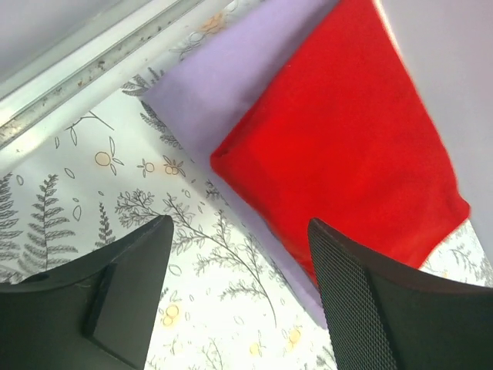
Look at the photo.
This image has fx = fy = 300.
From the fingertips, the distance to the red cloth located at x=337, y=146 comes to 12.5 centimeters.
